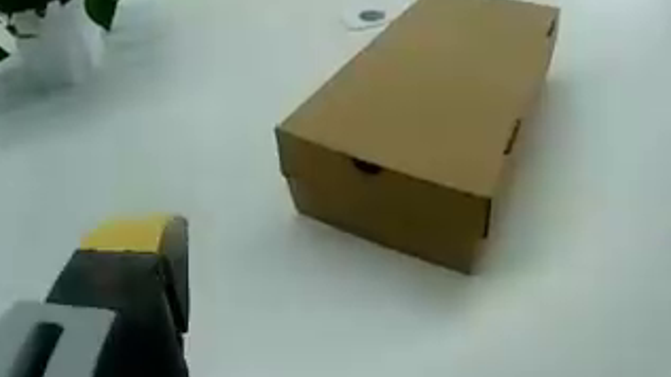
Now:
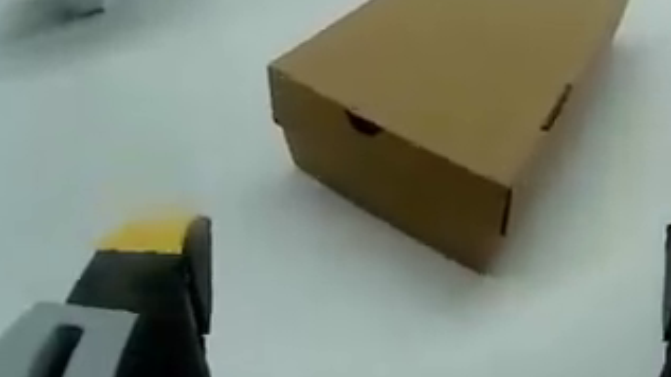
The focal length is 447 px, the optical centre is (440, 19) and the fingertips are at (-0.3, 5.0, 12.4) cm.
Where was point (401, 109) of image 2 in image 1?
[393, 151]
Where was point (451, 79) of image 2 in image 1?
[427, 125]
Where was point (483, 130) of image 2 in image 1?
[460, 160]
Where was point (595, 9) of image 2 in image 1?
[531, 57]
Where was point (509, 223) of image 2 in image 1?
[489, 228]
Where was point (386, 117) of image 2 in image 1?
[383, 159]
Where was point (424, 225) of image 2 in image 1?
[414, 242]
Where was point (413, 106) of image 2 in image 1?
[403, 149]
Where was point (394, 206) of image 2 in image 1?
[387, 231]
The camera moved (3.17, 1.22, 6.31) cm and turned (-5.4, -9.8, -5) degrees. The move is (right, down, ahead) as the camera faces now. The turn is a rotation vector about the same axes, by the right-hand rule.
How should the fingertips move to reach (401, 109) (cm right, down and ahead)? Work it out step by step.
Same point in image 1: (393, 151)
Lens distortion: small
Corrected for the turn = (393, 151) rotated by (5.4, 9.8, 5) degrees = (461, 105)
Parallax in x = 461 - 401 = 60 px
Pixels from centre = 461 - 440 = 21 px
Depth = (focal length * move right - pixels from centre * move ahead) / parallax = (447 * 3.17 - 21 * 6.31) / 60 = (1416.99 - 132.51) / 60 = 1284.48 / 60 = 21.4 cm
Right of the camera = (x - centre x) * depth / focal length = (401 - 440) * 21.4 / 447 = -1.9 cm
Down from the camera = (y - centre y) * depth / focal length = (109 - 19) * 21.4 / 447 = 4.3 cm
From the fingertips = (right, down, depth) - fingertips = (-1.9, 4.3, 21.4) - (-0.3, 5.0, 12.4) = (-1.6, -0.7, 9.0) cm
If I closed now, would that point be between the fingertips? no
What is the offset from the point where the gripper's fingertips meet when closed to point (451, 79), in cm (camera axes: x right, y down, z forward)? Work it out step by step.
Same point in image 1: (427, 125)
Lens distortion: small
Corrected for the turn = (427, 125) rotated by (5.4, 9.8, 5) degrees = (496, 84)
Parallax in x = 496 - 451 = 45 px
Pixels from centre = 496 - 440 = 56 px
Depth = (focal length * move right - pixels from centre * move ahead) / parallax = (447 * 3.17 - 56 * 6.31) / 45 = (1416.99 - 353.36) / 45 = 1063.63 / 45 = 23.6 cm
Right of the camera = (x - centre x) * depth / focal length = (451 - 440) * 23.6 / 447 = 0.6 cm
Down from the camera = (y - centre y) * depth / focal length = (79 - 19) * 23.6 / 447 = 3.2 cm
From the fingertips = (right, down, depth) - fingertips = (0.6, 3.2, 23.6) - (-0.3, 5.0, 12.4) = (0.9, -1.8, 11.2) cm
If I closed now, would that point be between the fingertips? no
